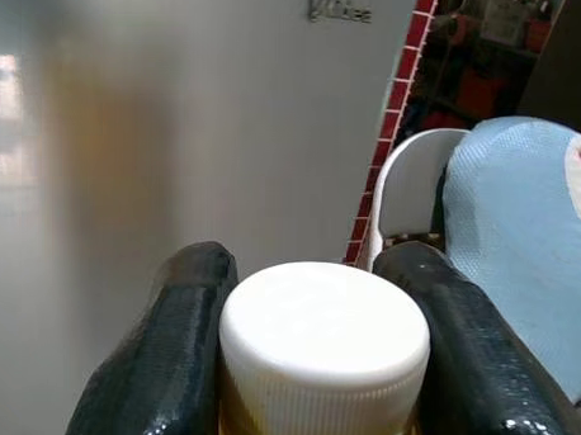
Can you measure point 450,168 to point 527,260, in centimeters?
Around 18.6 centimeters.

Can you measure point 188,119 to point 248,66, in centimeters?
Around 4.3 centimeters.

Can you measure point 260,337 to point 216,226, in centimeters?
Around 25.5 centimeters.

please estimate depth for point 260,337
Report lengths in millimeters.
64 millimeters, roughly.

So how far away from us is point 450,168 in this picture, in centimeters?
Point 450,168 sits about 84.3 centimeters away.

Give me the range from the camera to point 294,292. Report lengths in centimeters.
7.4 centimeters or so.

